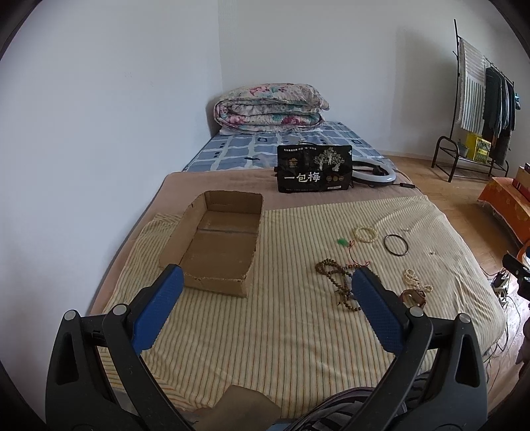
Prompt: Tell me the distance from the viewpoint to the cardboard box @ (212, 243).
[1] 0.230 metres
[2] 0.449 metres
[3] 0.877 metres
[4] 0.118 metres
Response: [2] 0.449 metres

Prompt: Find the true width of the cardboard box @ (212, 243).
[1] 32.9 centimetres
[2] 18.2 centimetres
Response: [2] 18.2 centimetres

